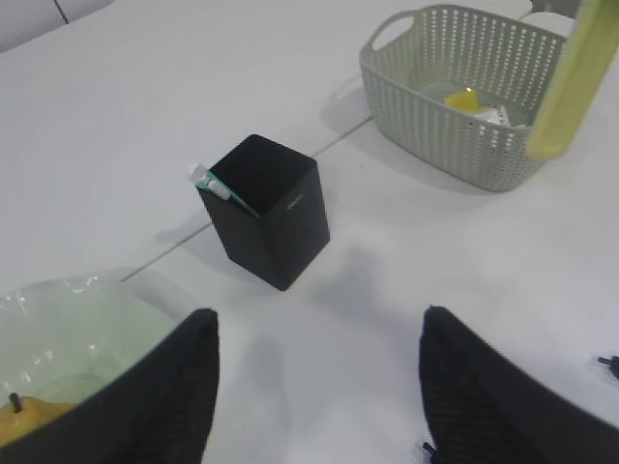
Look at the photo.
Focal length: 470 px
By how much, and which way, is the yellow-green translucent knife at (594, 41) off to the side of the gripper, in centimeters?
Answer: For the yellow-green translucent knife at (594, 41): 8.2 cm to the right.
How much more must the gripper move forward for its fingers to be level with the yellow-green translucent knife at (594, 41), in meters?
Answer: Close to 0.052 m.
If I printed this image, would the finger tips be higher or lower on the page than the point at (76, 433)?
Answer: The finger tips are higher in the image.
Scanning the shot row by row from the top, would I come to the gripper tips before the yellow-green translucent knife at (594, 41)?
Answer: No.
